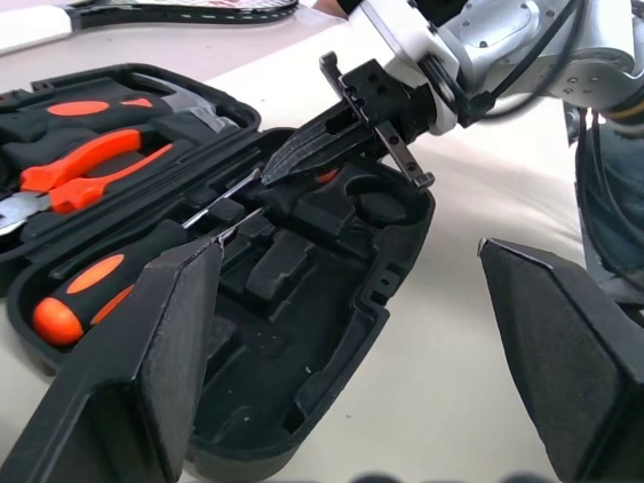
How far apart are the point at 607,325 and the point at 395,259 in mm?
197

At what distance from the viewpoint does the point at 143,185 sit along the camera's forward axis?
25.5 cm

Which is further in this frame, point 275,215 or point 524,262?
point 275,215

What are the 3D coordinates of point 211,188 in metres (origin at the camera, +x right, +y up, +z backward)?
(-0.069, 0.033, -0.281)

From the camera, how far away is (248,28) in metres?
0.605

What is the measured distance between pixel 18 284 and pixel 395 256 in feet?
0.613

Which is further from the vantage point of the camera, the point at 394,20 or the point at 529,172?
the point at 529,172

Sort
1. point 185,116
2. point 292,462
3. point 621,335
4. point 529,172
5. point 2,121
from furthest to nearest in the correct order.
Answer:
point 529,172 → point 185,116 → point 2,121 → point 292,462 → point 621,335

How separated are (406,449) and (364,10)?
0.218 m

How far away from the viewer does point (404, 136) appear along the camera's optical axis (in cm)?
28.8

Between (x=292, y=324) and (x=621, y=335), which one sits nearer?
(x=621, y=335)

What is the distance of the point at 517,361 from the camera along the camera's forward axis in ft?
0.290

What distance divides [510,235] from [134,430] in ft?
1.133

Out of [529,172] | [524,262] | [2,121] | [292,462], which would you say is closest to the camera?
[524,262]

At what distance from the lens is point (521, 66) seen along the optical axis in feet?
0.834

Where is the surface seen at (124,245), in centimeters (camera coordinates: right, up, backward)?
(-10.1, -0.2, -23.0)

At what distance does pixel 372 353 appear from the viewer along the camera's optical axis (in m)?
0.237

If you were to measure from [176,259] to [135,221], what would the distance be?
0.173 meters

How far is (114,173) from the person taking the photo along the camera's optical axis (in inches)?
10.17

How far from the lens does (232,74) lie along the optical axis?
46.5cm

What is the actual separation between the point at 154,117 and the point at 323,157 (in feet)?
0.420

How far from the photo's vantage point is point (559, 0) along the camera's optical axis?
256mm

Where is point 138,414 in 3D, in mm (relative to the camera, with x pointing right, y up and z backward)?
(-25, -23, -61)
